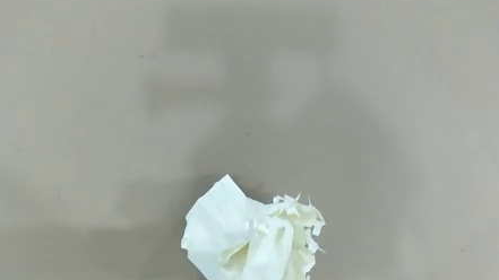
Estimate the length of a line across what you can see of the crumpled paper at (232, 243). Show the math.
Actual span ≈ 5.6 cm
Opposite edges: (185, 229), (311, 268)
Apparent span = √((311 - 185)² + (268 - 229)²) = 132 px
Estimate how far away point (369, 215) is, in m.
0.200
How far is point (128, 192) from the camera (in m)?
0.191
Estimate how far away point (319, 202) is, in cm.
19.7
